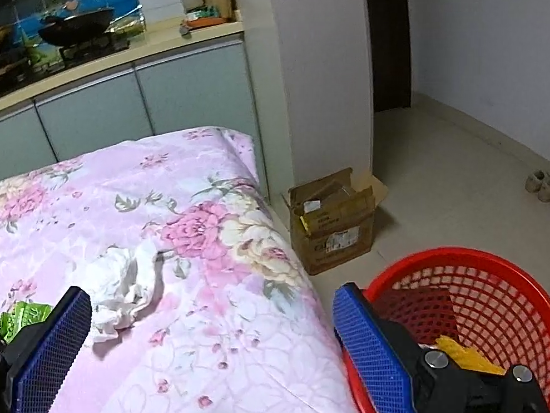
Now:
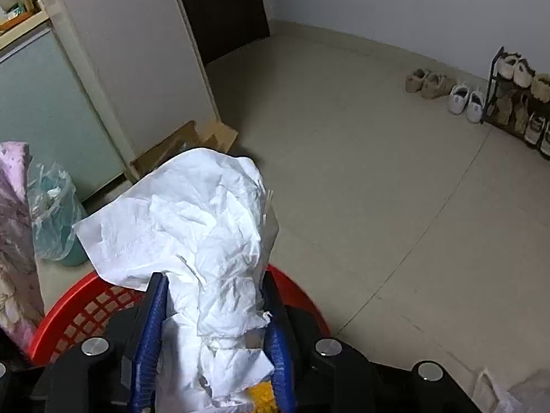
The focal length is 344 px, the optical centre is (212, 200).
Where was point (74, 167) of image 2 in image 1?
hidden
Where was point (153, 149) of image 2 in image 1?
[313, 183]
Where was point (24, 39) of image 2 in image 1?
[216, 42]
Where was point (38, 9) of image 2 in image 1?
[234, 18]
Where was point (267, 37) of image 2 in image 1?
[407, 108]
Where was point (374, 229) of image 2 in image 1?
hidden
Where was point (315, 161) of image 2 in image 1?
[441, 234]
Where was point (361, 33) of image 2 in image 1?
[494, 124]
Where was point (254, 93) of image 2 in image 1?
[393, 158]
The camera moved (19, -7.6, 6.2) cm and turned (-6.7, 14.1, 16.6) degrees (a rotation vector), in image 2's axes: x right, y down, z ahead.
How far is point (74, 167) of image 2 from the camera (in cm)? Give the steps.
Match in image 1: hidden, so can't triangulate
Depth by eye ≈ 121.8 cm
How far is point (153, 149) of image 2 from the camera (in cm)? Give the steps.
Match in image 1: (313, 183)
Lens distortion: small
Without the rotation = (313, 183) rotated by (6.7, -14.1, -16.6) degrees = (213, 128)
Shift in x = 213 − 153 = 60 px
Pixels from centre = 213 − 212 = 1 px
Depth = (focal length × move right − pixels from centre × move ahead) ÷ shift = (344 × 19 − 1 × 6.2) ÷ 60 = (6536 − 6.2) ÷ 60 = 6529.8 ÷ 60 = 108.8 cm
